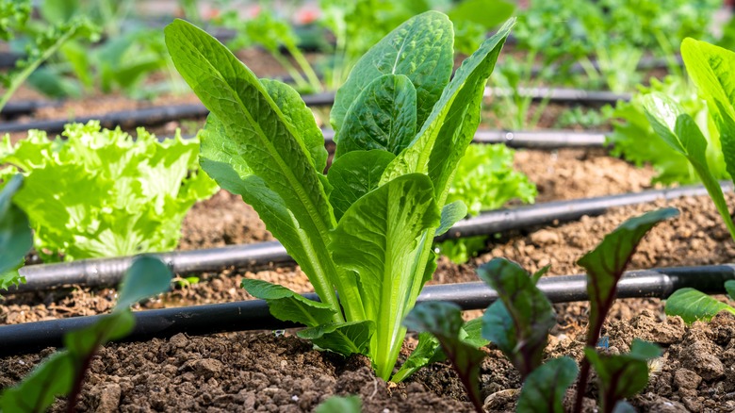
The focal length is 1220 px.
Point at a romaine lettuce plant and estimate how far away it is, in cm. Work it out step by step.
Location: (361, 181)
Endpoints: (355, 65), (381, 376)
Apparent size = √((381 − 355)² + (376 − 65)²) = 312 px
Actual size ≈ 21.0 cm
Distance = focal length × actual size ÷ apparent size = 1220 × 21.0 ÷ 312 = 82.1 cm
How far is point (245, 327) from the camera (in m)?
0.913
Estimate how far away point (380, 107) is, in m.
0.813
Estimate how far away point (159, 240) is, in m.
1.149
